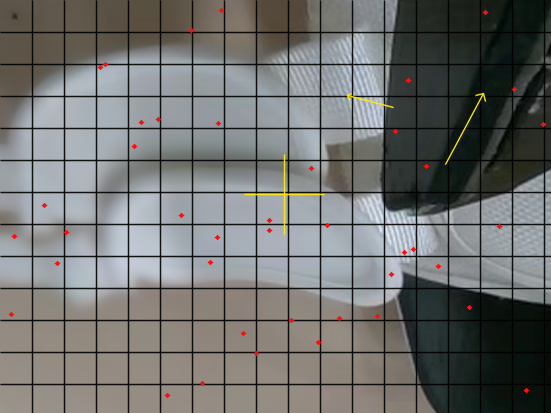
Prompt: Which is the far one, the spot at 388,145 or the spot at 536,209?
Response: spot at 536,209

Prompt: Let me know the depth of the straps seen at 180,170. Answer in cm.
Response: 17.5

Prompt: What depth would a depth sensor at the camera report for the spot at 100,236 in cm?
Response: 19.6

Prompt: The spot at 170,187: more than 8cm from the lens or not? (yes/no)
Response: yes

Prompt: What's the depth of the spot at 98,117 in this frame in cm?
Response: 16.7

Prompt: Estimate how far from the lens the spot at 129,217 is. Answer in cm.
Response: 18.5

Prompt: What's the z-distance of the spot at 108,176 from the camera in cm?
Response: 18.0

